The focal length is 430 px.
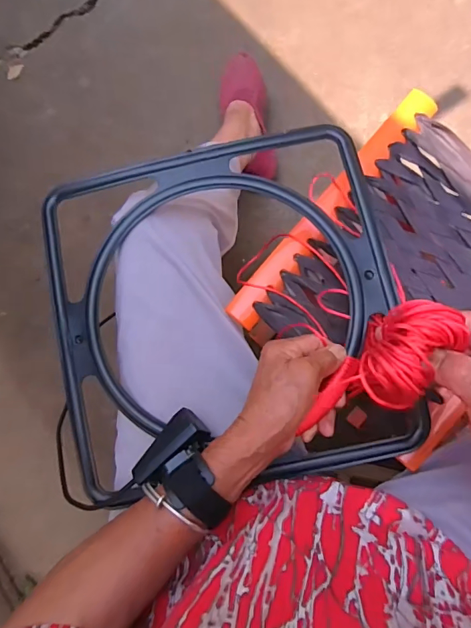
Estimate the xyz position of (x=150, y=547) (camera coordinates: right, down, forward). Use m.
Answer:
(-0.061, 0.167, 0.309)

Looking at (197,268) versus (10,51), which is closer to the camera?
(197,268)

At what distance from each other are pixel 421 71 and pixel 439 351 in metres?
0.768

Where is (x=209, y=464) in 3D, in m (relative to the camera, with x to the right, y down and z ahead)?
(-0.020, 0.114, 0.330)

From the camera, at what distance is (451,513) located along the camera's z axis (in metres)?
0.393

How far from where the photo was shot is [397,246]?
1.515 feet

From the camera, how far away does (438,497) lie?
404mm

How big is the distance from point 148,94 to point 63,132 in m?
0.193

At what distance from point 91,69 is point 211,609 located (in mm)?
973

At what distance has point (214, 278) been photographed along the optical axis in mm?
472

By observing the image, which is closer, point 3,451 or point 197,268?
point 197,268

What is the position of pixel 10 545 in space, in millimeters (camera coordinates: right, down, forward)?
(-414, 425, 795)

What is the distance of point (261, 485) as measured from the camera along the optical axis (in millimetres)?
379

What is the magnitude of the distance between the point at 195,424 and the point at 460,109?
0.798 m

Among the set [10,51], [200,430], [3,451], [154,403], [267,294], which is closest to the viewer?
[200,430]

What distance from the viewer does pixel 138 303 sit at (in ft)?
1.403

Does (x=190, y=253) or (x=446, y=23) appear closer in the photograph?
(x=190, y=253)

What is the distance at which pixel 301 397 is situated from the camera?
0.341m

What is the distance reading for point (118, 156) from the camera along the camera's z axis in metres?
0.889

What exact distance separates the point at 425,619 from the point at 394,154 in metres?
0.421

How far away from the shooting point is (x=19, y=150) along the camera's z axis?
34.57 inches

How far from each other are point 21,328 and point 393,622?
81.7cm

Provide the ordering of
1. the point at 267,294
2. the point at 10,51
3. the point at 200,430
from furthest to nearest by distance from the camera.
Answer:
1. the point at 10,51
2. the point at 267,294
3. the point at 200,430
